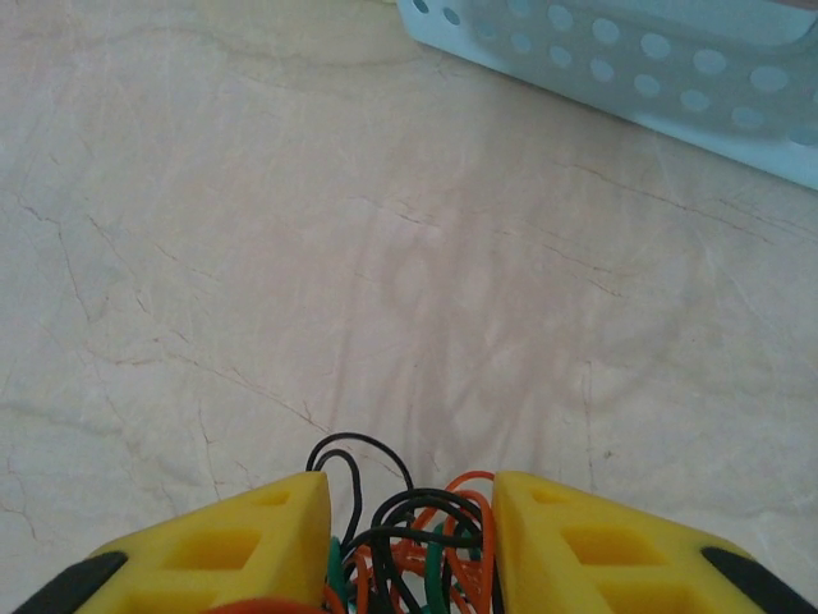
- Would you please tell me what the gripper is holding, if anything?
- The gripper is holding a tangled bundle of black, orange and green wires or cables.
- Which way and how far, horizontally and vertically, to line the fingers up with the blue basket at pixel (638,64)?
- 6.7cm to the right and 7.2cm up, roughly.
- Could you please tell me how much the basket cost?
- I'm afraid the photo can't tell me what the basket cost.
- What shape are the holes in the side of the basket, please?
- The holes in the side of the basket are round.
